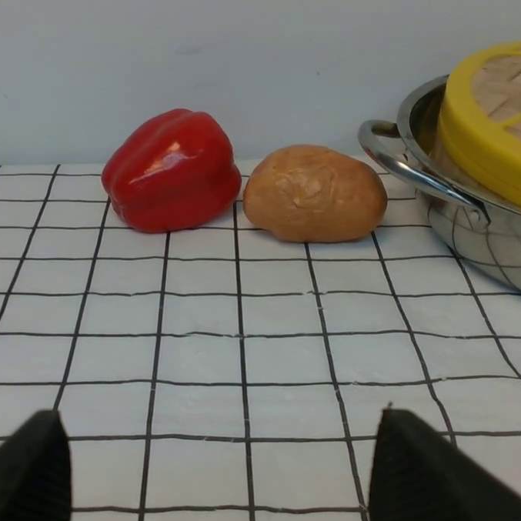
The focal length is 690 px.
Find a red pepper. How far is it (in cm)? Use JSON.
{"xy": [171, 179], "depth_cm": 45.5}
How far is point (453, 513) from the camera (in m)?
0.085
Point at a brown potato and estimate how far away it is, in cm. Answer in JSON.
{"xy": [315, 198], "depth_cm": 43.3}
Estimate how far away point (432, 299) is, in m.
0.417
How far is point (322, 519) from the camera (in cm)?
29.6
